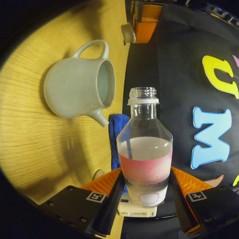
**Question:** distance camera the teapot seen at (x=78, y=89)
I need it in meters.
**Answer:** Approximately 0.090 meters.

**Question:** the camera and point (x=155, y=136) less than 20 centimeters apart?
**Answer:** Yes.

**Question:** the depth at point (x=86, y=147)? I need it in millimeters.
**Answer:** Roughly 210 millimeters.

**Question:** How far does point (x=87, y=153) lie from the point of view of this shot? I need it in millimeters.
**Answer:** Approximately 211 millimeters.

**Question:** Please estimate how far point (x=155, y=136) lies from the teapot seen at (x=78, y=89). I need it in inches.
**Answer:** roughly 3.3 inches

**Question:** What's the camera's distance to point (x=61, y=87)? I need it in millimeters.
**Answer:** Depth: 89 millimeters.

